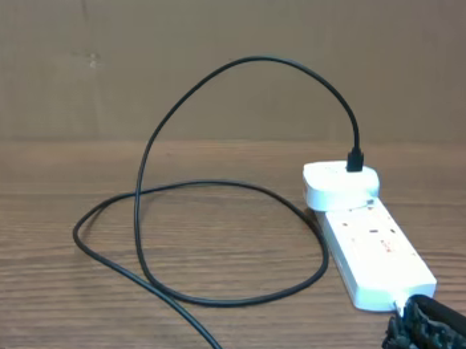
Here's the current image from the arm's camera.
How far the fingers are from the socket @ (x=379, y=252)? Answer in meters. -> 0.308m
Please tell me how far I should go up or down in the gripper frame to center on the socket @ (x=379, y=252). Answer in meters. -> down by 0.149m
